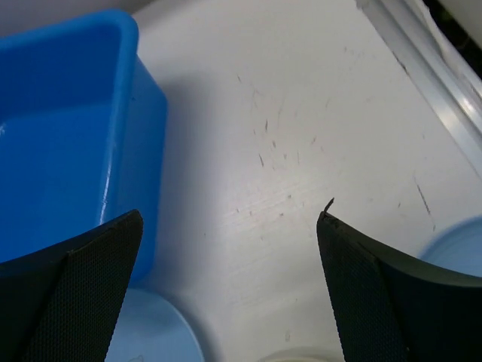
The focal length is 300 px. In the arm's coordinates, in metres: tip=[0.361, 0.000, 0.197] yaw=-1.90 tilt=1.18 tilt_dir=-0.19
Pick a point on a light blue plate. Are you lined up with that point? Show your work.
Light blue plate: at (153, 332)
Going straight down, the gripper lands at: (288, 245)
Offset right in the image ≈ -0.157 m
Offset up in the image ≈ -0.096 m
Image right, in the arm's axes = (cos(yaw), sin(yaw)) = (cos(-1.90), sin(-1.90)) = (-0.323, -0.946)
Image up, in the arm's axes = (-sin(yaw), cos(yaw)) = (0.946, -0.323)
Move = offset right * image right + offset up * image up = -0.157 * (-0.323, -0.946) + (-0.096) * (0.946, -0.323) = (-0.040, 0.180) m
Target = tip + move = (0.361, 0.000) + (-0.040, 0.180) = (0.321, 0.180) m
Distance to move = sqrt((-0.040)^2 + 0.180^2) = 0.184 m
Lined up (within 0.02 m)? 0.184 >= 0.02, so no
